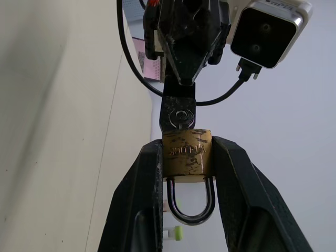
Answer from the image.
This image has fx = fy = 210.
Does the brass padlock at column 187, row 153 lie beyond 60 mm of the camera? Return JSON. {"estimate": true}
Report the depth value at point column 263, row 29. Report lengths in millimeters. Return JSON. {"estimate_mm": 144}
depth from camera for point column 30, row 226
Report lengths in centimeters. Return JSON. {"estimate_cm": 20.8}
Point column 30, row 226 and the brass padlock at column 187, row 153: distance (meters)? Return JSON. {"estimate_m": 0.208}
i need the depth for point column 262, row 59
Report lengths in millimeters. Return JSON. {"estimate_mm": 159}
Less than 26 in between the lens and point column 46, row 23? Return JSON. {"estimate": true}
